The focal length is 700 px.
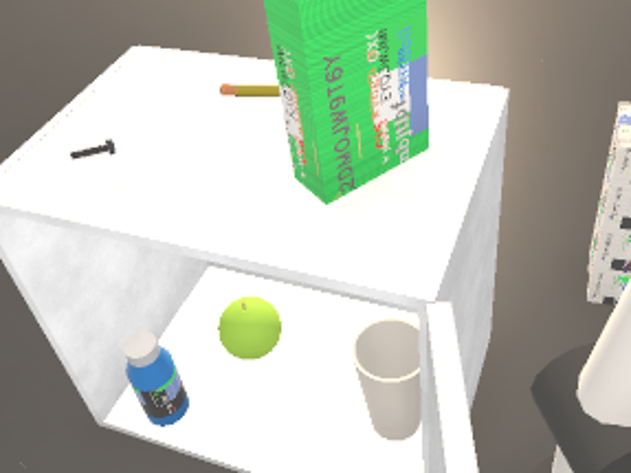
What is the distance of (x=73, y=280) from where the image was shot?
0.62 m

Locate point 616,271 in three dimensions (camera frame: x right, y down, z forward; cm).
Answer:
(30.4, 3.5, 71.0)

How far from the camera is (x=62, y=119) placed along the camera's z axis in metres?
0.57

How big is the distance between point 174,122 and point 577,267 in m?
0.49

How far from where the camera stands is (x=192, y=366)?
0.74m

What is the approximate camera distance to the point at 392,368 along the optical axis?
656mm

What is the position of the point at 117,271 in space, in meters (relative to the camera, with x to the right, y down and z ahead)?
(-0.189, 0.033, 0.678)

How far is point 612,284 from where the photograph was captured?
0.72m

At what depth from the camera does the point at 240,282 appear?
0.82 meters

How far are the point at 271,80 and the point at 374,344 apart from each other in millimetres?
248

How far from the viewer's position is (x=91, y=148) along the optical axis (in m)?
0.52

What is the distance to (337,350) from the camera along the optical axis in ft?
2.41
